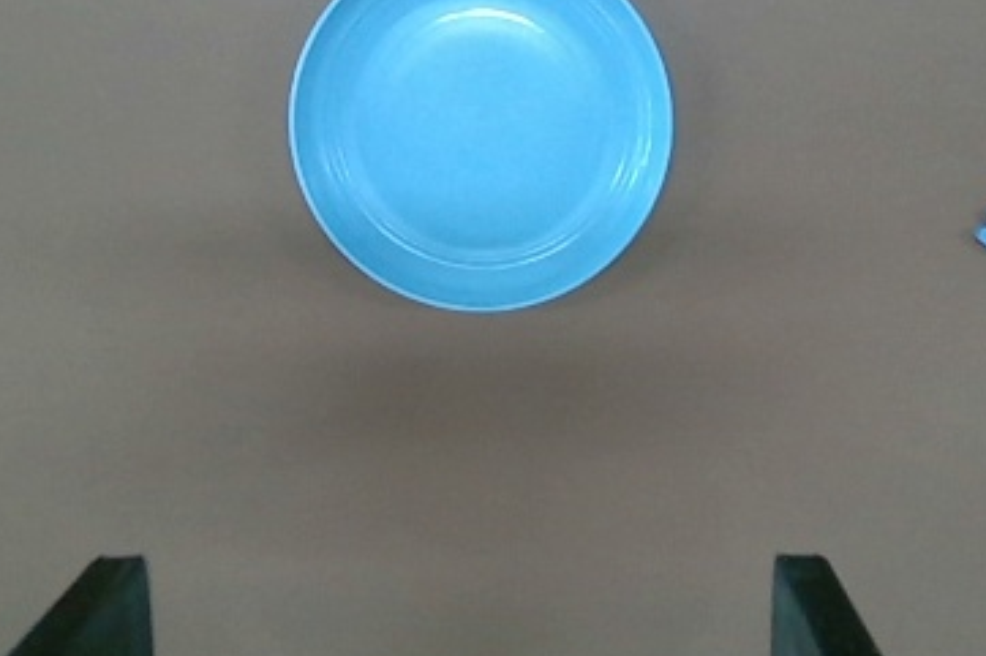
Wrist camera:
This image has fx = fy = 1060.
[INFO] the blue plate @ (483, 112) offset above or below gripper aim (wrist camera): 0.063m up
[INFO] axial distance tip to the blue plate: 0.405m
